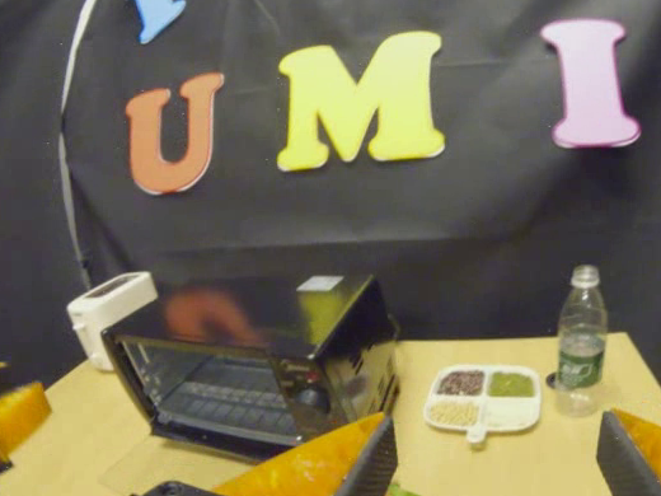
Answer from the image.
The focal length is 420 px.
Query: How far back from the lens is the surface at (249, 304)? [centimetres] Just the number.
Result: 52.8
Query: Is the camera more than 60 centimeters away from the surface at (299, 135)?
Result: yes
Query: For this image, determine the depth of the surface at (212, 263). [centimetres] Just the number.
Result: 94.0
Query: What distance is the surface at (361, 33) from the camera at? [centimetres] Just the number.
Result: 74.2
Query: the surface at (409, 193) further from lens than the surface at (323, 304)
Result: yes
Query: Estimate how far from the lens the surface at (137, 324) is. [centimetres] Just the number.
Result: 52.1
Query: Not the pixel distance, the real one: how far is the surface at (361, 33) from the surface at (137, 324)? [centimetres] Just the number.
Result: 71.5
